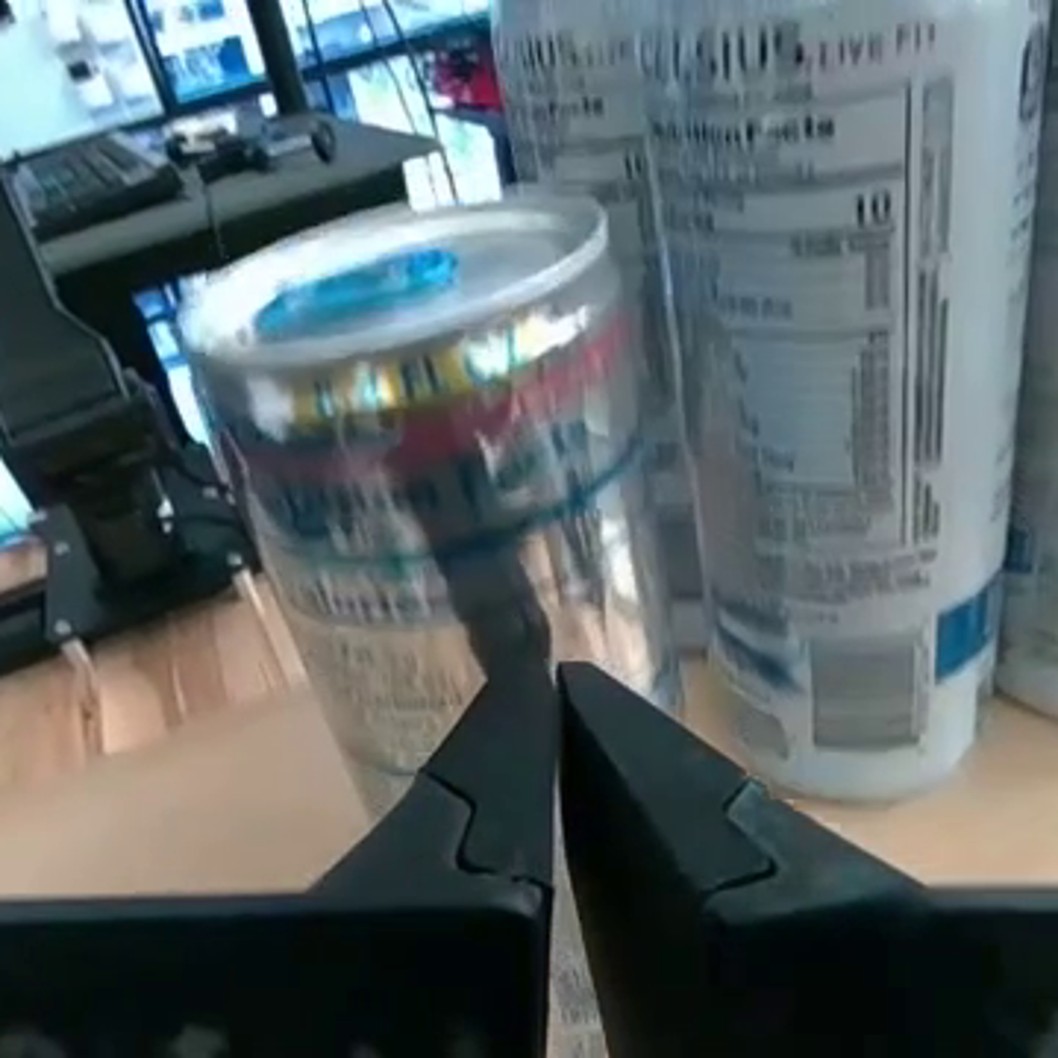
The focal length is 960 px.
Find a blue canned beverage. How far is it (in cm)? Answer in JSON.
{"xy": [415, 342], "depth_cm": 9.1}
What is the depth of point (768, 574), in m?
0.167
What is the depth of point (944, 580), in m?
0.161
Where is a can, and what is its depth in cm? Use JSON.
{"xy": [839, 113], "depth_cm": 11.9}
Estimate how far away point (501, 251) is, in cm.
10.5
